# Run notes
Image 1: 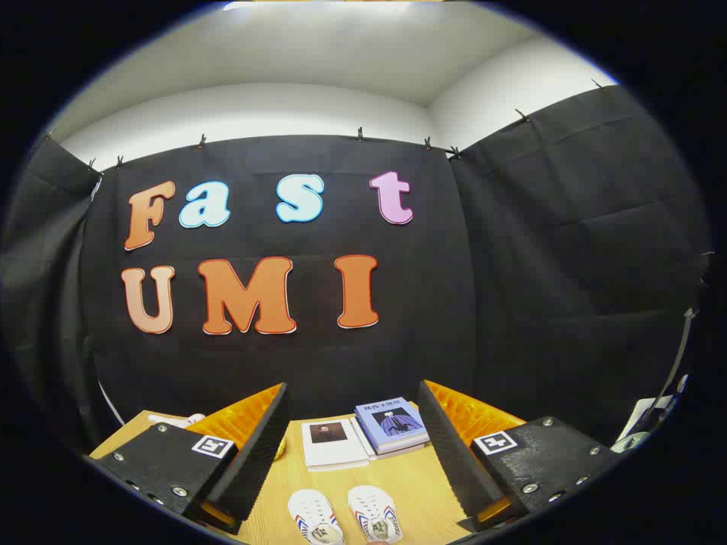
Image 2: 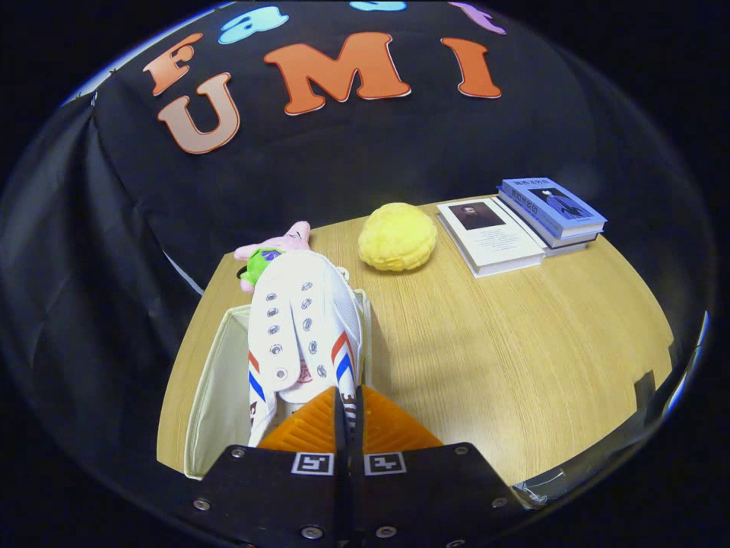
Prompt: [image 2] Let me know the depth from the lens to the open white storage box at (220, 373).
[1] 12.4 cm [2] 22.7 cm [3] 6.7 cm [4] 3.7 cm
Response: [2]

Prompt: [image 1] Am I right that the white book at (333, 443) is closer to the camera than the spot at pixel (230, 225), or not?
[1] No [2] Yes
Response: [2]

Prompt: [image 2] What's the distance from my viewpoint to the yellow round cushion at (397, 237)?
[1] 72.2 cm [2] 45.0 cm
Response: [2]

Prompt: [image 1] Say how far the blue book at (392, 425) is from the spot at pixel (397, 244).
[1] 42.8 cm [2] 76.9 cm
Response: [2]

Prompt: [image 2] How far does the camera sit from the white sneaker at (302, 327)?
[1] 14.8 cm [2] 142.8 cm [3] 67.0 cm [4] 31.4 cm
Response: [1]

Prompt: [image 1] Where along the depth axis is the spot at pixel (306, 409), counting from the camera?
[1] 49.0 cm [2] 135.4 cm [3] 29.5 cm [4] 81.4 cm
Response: [4]

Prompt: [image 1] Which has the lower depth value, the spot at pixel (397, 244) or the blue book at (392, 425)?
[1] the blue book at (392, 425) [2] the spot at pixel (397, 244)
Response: [1]

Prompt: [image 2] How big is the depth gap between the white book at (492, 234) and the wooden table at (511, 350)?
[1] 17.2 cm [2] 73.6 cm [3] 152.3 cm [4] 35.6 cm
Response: [1]

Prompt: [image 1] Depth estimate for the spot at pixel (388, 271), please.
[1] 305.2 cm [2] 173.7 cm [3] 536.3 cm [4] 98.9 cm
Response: [4]

